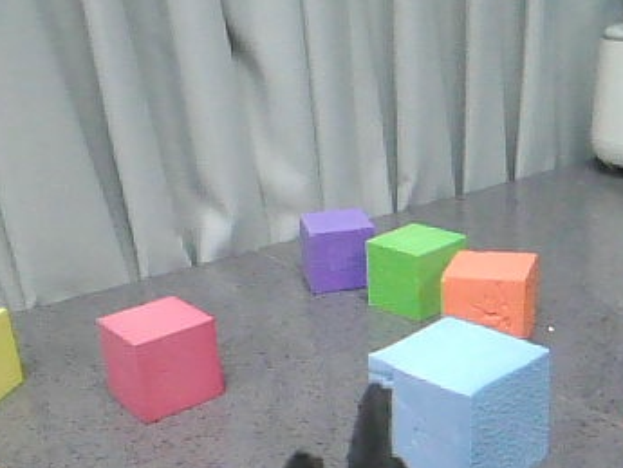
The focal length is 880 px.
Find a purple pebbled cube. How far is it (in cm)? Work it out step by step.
Location: (336, 235)
Endpoints: (335, 209), (341, 290)
Size in pixels = √((341 - 335)² + (290 - 209)²) = 81 px
Real size ≈ 7.7 cm
Distance from the camera = focal length × real size / size in pixels = 880 × 7.7 / 81 = 83.7 cm
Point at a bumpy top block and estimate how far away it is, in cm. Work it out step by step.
Location: (409, 259)
Endpoints: (393, 312), (422, 225)
Size in pixels = √((422 - 393)² + (312 - 225)²) = 92 px
Real size ≈ 7.9 cm
Distance from the camera = focal length × real size / size in pixels = 880 × 7.9 / 92 = 75.6 cm
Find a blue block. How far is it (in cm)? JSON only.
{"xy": [472, 383], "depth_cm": 38.1}
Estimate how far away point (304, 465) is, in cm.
11.9
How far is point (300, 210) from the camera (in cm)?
93.7
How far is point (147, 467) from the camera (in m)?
0.549
